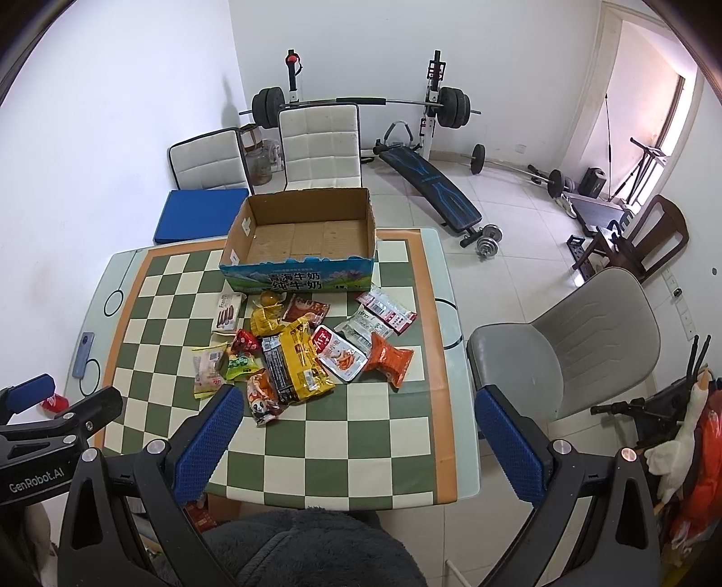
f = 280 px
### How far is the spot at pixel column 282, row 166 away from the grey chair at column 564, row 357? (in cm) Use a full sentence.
Measured in 3D, the distance from the spot at pixel column 282, row 166 to the grey chair at column 564, row 357 is 233.6 cm.

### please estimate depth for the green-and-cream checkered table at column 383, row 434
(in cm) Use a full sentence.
In this image, the depth of the green-and-cream checkered table at column 383, row 434 is roughly 46.4 cm.

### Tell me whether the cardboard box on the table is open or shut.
Open.

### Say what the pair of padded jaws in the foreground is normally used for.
Gripping and picking up objects.

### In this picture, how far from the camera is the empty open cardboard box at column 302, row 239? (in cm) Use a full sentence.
In camera coordinates, the empty open cardboard box at column 302, row 239 has a depth of 69.9 cm.

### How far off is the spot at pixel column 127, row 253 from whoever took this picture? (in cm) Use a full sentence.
The camera is separated from the spot at pixel column 127, row 253 by 71.4 cm.

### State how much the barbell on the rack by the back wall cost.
Can't tell from the photo.

